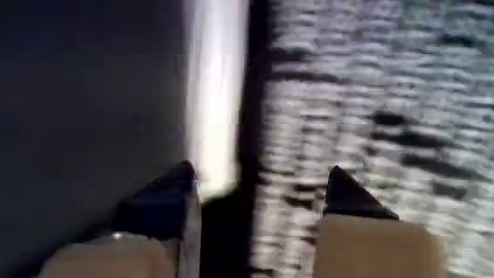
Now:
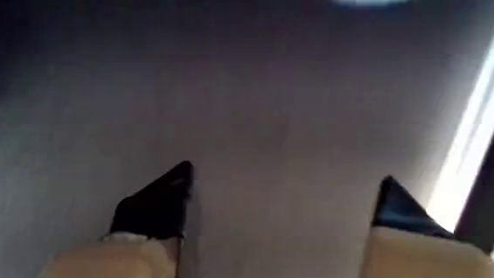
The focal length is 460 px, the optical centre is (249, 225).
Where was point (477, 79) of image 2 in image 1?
out of view
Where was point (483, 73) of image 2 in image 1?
out of view
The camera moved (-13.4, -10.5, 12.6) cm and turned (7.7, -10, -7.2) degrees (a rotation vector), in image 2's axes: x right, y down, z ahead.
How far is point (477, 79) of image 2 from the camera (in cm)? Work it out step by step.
Same point in image 1: out of view, so can't triangulate
Depth by eye ≈ 37.9 cm
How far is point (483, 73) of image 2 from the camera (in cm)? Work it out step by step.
Same point in image 1: out of view, so can't triangulate
Depth by eye ≈ 37.9 cm
